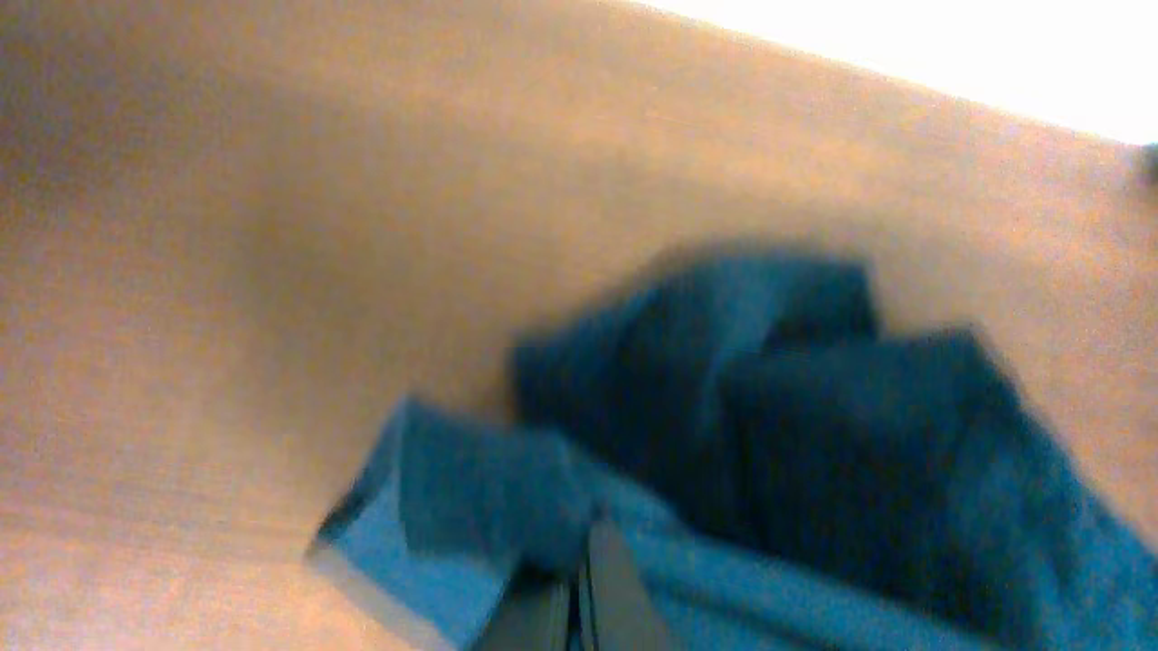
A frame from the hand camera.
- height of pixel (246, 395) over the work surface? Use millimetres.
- roughly 0mm
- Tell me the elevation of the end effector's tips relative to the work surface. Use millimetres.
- roughly 236mm
